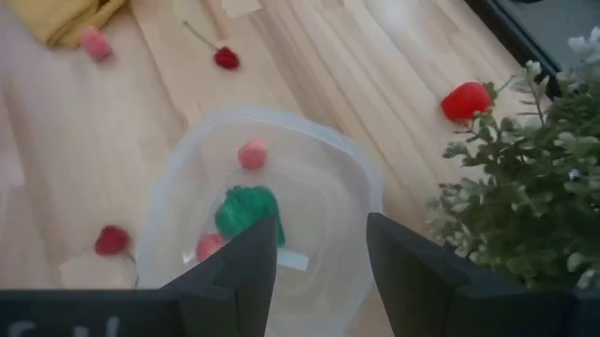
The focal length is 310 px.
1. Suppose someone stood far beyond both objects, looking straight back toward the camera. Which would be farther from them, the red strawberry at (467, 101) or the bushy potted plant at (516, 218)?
the bushy potted plant
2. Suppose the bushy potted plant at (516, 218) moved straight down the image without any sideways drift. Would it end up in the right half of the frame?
yes
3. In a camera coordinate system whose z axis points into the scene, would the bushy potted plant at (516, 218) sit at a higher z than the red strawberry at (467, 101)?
no
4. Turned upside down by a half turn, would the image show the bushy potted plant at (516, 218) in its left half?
yes
